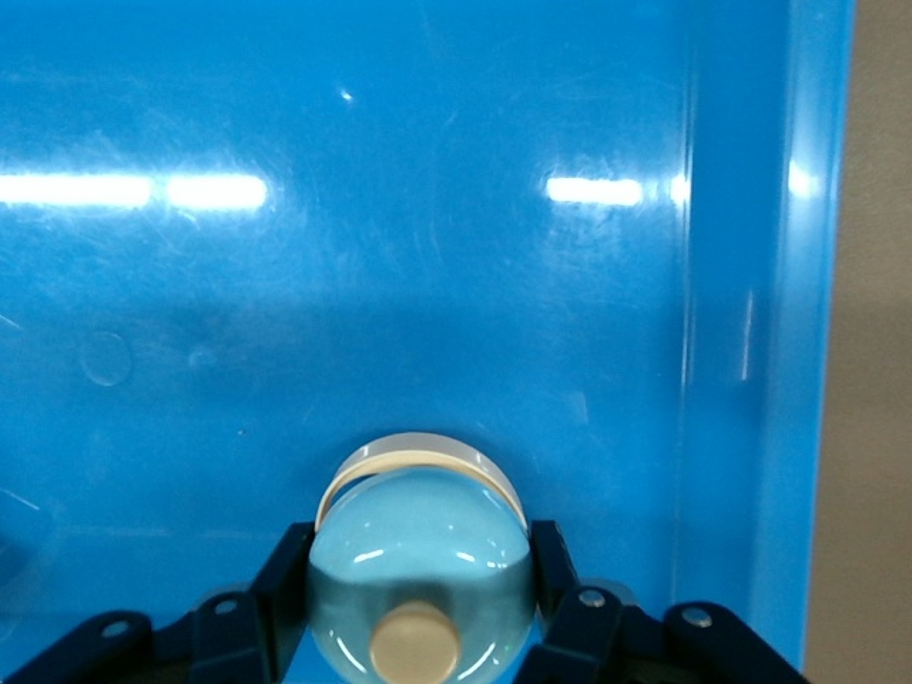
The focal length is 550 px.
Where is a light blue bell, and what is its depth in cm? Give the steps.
Pixel: (422, 570)
Endpoints: (309, 557), (532, 557)
Apparent size = 532 - 309 = 223 px
Real size ≈ 5.2 cm
Distance = focal length * real size / apparent size = 550 * 5.2 / 223 = 12.8 cm
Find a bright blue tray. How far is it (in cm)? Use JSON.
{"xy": [428, 255], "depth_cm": 15.8}
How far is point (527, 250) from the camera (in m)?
0.157
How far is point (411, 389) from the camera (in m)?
0.164
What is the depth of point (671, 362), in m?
0.159
